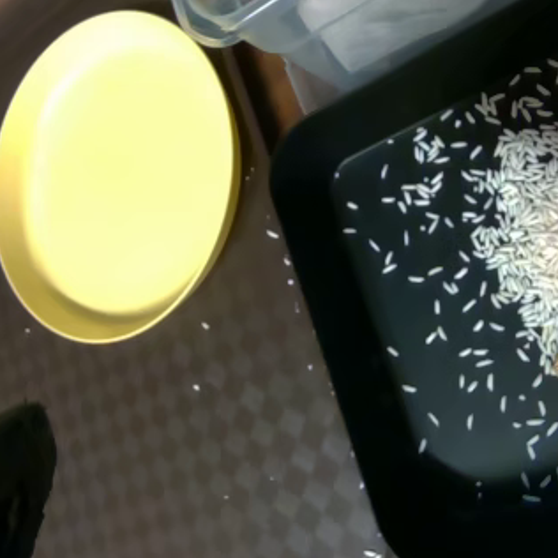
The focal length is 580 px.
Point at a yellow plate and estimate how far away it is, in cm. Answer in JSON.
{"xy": [115, 165], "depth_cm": 33.2}
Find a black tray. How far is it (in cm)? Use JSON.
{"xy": [458, 518], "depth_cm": 23.8}
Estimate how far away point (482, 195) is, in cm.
24.0
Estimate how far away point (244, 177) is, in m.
0.294
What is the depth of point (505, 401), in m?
0.232
